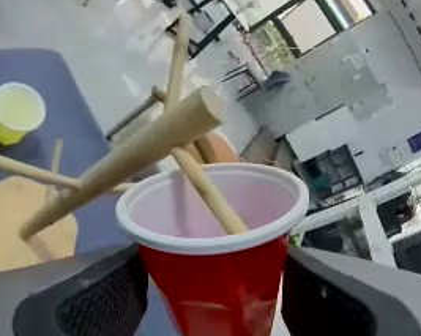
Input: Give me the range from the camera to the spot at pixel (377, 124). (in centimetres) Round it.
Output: 319 cm
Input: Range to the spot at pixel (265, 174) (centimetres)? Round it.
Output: 10 cm
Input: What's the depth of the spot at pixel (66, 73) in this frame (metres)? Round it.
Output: 0.42 m
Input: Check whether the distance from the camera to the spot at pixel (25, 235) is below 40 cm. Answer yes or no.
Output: yes
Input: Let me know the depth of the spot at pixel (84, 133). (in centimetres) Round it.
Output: 42 cm
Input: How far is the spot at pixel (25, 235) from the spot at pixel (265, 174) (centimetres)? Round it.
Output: 32 cm
